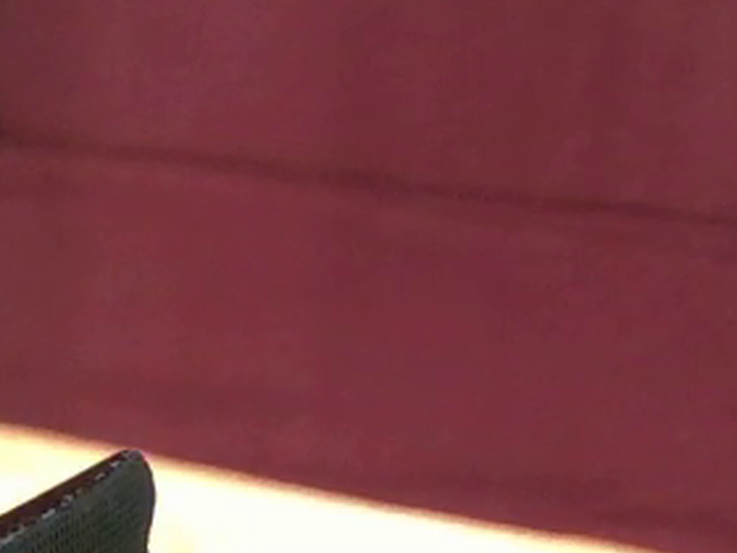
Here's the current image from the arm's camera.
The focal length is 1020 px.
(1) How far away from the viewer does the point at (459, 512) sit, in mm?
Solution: Around 376 millimeters.
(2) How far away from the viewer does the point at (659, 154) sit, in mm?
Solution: Around 337 millimeters.
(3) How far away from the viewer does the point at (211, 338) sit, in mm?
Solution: Around 406 millimeters.
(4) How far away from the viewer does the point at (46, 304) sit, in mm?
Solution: Around 433 millimeters.
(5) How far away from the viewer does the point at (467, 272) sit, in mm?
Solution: Around 365 millimeters.
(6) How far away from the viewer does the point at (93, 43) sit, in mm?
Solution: Around 412 millimeters.
